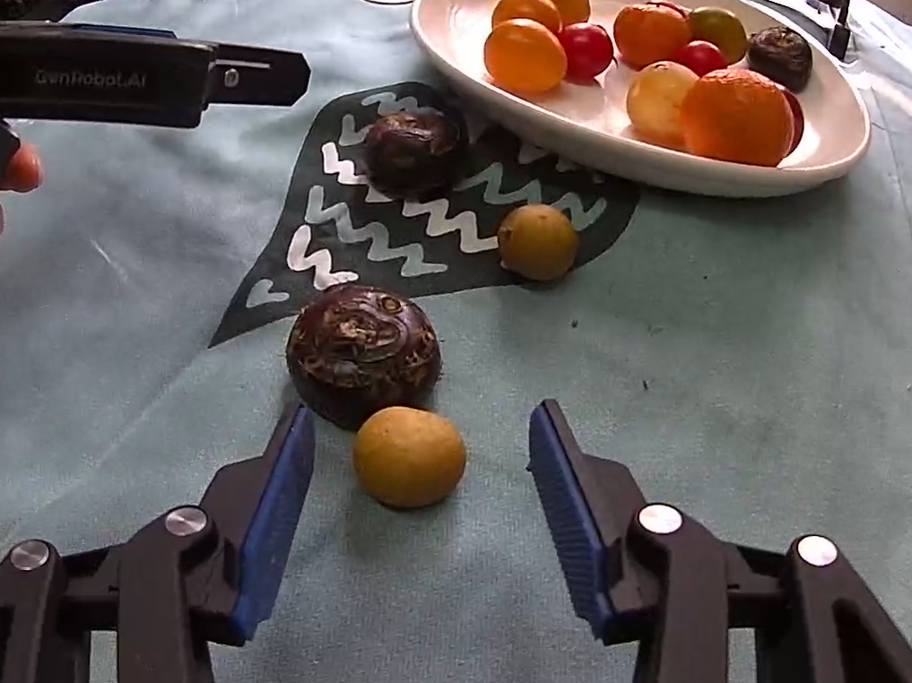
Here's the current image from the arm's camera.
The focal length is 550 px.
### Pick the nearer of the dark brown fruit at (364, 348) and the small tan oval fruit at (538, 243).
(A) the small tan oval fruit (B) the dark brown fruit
B

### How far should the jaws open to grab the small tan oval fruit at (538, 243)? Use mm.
26mm

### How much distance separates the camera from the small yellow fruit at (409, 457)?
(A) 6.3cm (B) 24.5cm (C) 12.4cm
C

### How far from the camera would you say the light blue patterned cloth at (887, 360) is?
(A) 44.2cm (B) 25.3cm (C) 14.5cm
C

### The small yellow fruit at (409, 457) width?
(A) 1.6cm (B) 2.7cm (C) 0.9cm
B

